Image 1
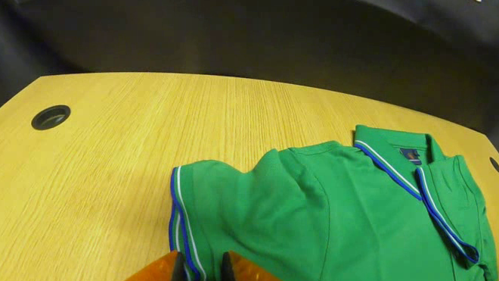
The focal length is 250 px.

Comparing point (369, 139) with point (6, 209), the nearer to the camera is point (6, 209).
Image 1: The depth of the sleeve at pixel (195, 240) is 14 centimetres.
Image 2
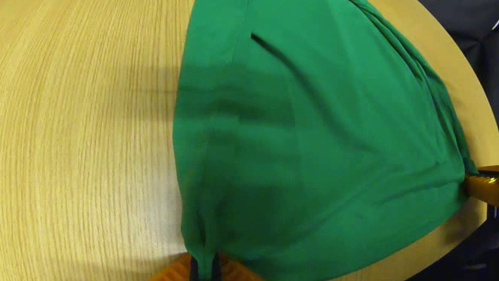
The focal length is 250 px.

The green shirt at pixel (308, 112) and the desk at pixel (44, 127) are 21 centimetres apart.
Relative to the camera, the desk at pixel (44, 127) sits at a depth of 13 centimetres.
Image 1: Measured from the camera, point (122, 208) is 15 centimetres away.
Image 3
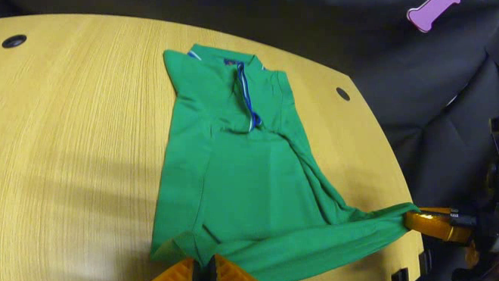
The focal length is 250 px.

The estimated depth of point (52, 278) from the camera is 14 centimetres.
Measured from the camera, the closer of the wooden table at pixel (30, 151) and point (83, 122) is the wooden table at pixel (30, 151).
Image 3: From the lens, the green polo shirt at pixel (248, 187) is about 33 centimetres away.
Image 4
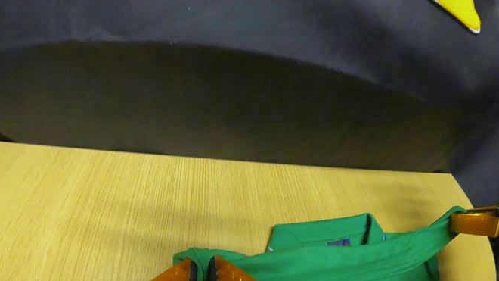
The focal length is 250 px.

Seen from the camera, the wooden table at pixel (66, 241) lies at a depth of 18 centimetres.
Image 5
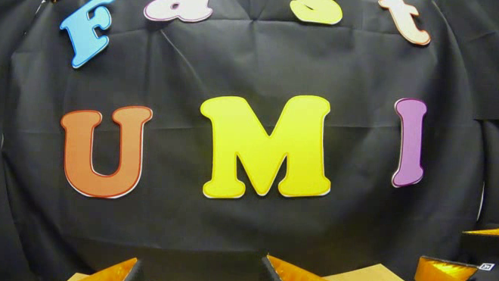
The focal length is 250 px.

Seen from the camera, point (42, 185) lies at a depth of 50 centimetres.
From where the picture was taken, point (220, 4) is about 59 centimetres away.
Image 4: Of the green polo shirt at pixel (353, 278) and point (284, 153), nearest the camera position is the green polo shirt at pixel (353, 278).
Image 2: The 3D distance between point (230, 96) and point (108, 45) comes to 12 centimetres.
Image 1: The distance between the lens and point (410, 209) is 18 centimetres.
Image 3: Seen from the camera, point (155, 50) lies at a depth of 43 centimetres.
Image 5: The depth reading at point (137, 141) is 55 centimetres.
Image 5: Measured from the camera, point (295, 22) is 63 centimetres away.
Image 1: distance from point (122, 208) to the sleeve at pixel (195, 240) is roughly 6 centimetres
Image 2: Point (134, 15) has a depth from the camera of 18 centimetres.
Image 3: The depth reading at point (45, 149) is 22 centimetres.
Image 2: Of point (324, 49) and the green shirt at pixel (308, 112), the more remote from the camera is point (324, 49).
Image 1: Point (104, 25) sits 27 centimetres from the camera.
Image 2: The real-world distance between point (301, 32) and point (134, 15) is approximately 17 centimetres.
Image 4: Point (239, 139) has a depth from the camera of 30 centimetres.
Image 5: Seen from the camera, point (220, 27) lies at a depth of 58 centimetres.
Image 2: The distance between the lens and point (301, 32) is 22 centimetres.
